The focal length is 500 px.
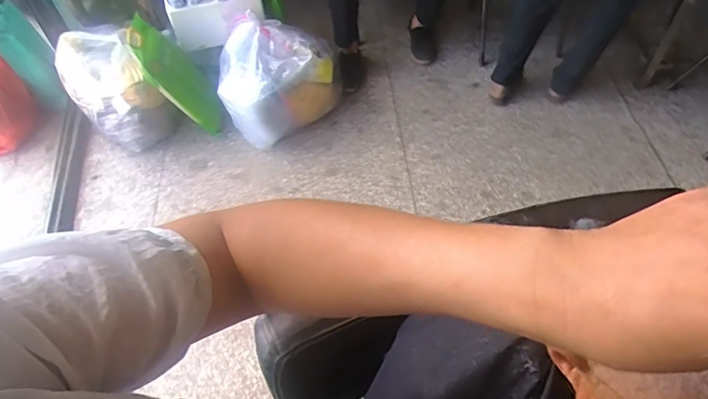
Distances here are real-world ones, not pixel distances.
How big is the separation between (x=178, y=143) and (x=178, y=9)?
0.468m

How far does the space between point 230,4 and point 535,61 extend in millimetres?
1197

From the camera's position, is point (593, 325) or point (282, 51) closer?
point (593, 325)

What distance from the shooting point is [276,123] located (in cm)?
176.3

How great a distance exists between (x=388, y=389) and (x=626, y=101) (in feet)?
5.634

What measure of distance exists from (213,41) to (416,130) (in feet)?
2.740

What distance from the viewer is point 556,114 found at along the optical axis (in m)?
1.835

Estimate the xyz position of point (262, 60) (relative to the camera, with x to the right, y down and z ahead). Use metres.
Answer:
(-0.308, -0.469, 1.677)

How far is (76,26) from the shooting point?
6.348 feet

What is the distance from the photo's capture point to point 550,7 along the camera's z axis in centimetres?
175.9

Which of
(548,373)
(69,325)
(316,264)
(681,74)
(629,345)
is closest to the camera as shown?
(629,345)

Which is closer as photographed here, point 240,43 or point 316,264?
point 316,264

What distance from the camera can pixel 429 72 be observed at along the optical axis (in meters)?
2.153

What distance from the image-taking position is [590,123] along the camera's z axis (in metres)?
1.833

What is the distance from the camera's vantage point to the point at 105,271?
0.810 ft

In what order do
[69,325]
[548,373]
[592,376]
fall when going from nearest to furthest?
[69,325] → [592,376] → [548,373]

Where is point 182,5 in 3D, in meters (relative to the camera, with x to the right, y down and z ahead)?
(-0.588, -0.664, 1.713)

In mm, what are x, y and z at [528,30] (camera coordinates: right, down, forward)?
(659, -637, 1871)

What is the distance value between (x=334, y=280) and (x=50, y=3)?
2.117 m

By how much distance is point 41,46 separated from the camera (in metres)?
1.765

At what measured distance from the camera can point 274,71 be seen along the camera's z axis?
1626 mm

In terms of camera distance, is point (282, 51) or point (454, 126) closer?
point (282, 51)

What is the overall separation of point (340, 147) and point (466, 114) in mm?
606
